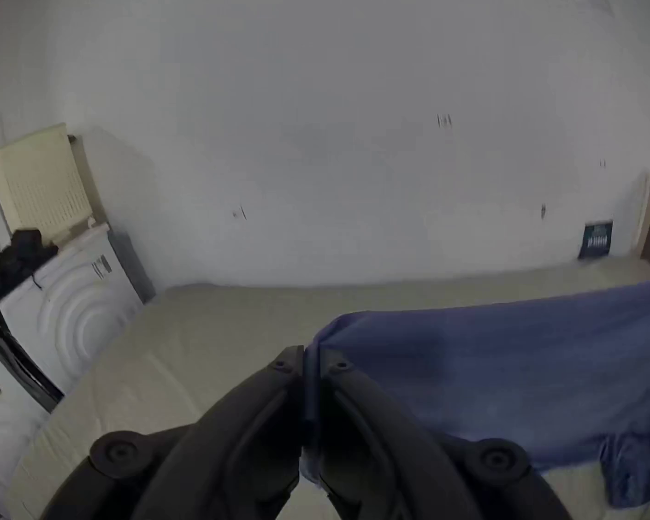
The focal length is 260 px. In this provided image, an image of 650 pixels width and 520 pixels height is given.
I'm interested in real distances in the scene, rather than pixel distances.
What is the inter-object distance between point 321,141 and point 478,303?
0.60 meters

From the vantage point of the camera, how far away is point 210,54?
54.3 cm

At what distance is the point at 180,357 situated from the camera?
0.61 meters

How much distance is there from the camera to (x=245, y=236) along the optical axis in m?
0.84

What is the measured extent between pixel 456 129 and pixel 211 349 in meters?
0.86

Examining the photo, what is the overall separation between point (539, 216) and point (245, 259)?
0.99 metres

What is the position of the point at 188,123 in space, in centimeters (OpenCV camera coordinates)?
(-42.3, -41.9, 66.3)

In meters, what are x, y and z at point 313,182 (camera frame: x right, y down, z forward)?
(-0.031, -0.215, 0.707)

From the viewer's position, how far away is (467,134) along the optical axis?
0.57 m

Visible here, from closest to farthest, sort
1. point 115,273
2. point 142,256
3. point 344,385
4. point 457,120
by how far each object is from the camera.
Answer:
point 344,385
point 457,120
point 115,273
point 142,256

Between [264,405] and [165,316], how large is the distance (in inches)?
34.93

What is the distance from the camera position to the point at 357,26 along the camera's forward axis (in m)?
0.47

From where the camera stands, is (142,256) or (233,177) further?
(142,256)

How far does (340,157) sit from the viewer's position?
0.66 meters

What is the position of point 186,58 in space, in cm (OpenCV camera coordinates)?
(-41.5, -59.9, 55.2)

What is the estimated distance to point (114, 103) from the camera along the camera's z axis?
2.106 feet

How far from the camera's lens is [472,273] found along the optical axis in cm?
75.6

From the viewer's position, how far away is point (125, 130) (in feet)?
2.28

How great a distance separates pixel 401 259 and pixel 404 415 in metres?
0.75

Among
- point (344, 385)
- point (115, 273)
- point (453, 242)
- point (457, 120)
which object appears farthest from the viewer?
point (115, 273)

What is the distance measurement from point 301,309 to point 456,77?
0.76m

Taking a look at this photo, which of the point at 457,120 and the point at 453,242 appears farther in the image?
the point at 453,242

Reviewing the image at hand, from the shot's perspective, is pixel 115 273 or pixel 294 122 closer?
pixel 294 122
